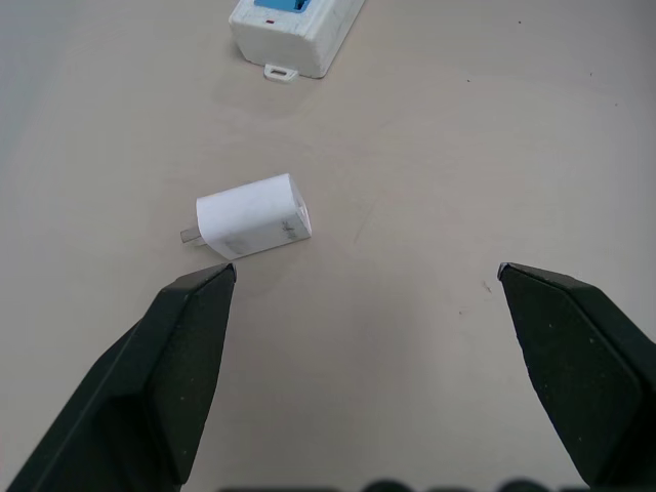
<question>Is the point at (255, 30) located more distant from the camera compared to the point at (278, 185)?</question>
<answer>Yes.</answer>
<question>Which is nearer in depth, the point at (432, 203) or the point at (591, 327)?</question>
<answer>point at (591, 327)</answer>
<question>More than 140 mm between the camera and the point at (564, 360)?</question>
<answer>No.</answer>
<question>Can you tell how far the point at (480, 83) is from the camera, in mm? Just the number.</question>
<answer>207</answer>
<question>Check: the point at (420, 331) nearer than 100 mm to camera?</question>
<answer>No.</answer>
